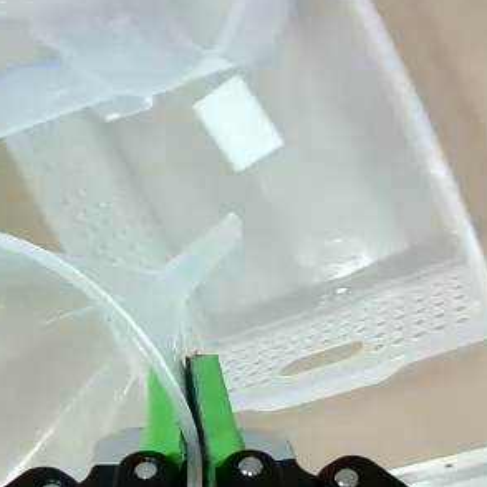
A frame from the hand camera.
the small white label near (234, 116) grasp width: 4 centimeters
estimated 3D distance, the small white label near (234, 116) to the funnel near (27, 345): 22 centimeters
the small white label near (234, 116) observed depth: 36 centimeters
